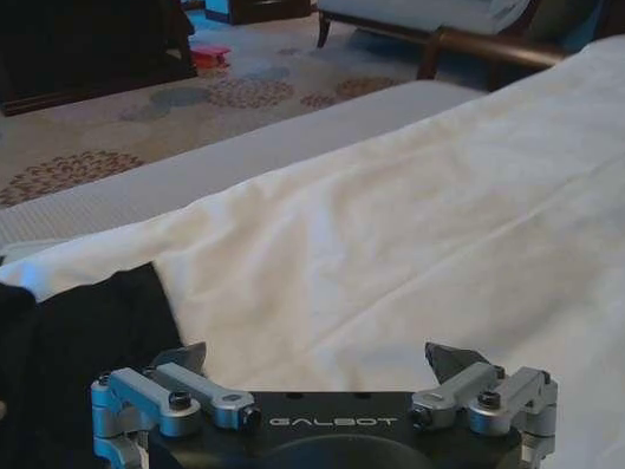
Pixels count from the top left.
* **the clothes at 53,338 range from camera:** 35.5 cm
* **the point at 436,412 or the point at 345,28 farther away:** the point at 345,28
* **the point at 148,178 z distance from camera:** 96.0 cm
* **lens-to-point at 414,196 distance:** 53.6 cm
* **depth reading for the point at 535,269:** 42.4 cm
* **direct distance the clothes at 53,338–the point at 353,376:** 23.7 cm
